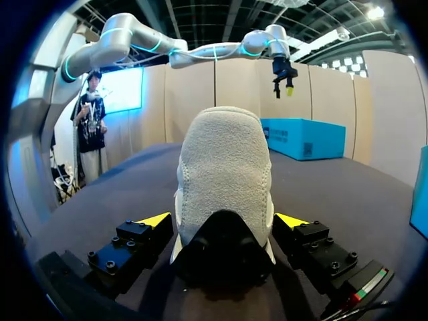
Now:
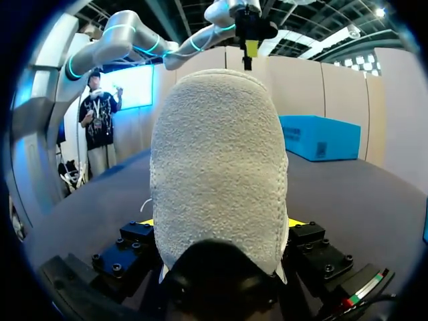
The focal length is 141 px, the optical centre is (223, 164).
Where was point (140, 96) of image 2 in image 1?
[130, 99]
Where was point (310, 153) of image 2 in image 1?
[297, 153]
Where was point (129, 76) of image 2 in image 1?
[118, 79]
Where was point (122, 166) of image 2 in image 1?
[120, 170]
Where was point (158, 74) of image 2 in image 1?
[147, 77]
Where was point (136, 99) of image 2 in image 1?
[125, 102]
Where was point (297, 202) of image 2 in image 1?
[287, 195]
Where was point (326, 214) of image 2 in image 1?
[313, 204]
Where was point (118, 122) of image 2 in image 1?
[108, 125]
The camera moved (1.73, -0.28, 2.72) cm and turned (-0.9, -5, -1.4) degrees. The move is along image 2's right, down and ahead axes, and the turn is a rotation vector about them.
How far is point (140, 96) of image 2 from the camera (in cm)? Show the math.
In image 1: (130, 99)
Lens distortion: too large to triangulate
Depth ≈ 156.8 cm
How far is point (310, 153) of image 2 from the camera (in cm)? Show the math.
In image 1: (297, 153)
Lens distortion: too large to triangulate
Depth ≈ 37.5 cm
